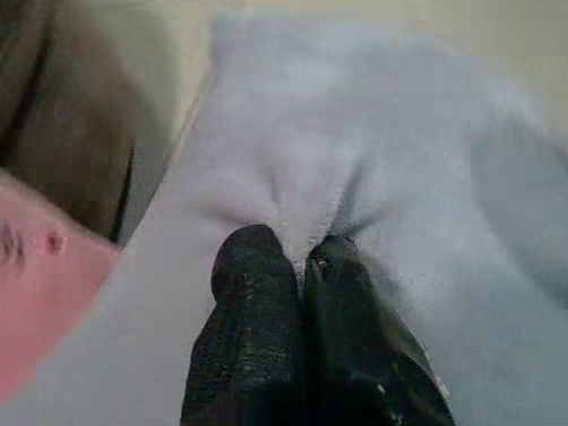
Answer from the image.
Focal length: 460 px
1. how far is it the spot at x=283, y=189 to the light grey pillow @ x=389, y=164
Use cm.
3.2
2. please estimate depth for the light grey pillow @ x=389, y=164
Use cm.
11.7
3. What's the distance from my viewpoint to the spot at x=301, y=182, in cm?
10.1
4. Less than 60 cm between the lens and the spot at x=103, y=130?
yes
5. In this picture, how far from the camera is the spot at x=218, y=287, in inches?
3.0
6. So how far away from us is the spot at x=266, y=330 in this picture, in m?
0.063
